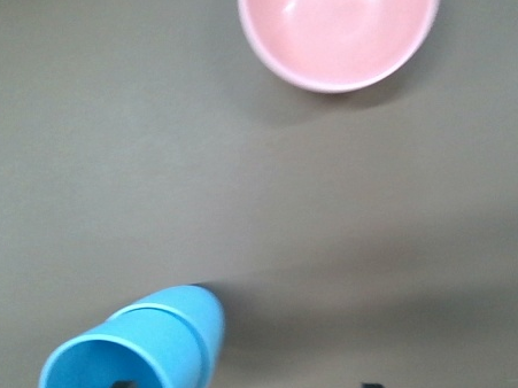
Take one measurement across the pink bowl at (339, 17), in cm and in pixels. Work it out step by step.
Real span ≈ 12.9 cm
Edge pixels: (242, 27), (431, 27)
Span in pixels = 431 - 242 = 189 px
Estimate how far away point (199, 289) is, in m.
0.37
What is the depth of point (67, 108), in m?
0.38
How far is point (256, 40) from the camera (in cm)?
30.6
